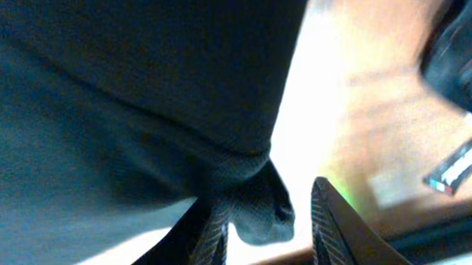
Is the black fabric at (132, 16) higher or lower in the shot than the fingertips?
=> The black fabric at (132, 16) is higher in the shot.
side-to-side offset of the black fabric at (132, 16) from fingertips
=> The lateral move that lines the hand up with the black fabric at (132, 16) is 5.4cm to the left.
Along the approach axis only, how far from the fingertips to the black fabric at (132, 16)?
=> Counting only the direction the gripper points, the black fabric at (132, 16) is ahead of the jaw tips by 5.2cm.
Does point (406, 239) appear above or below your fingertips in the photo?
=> In the photo, point (406, 239) is below the fingertips.
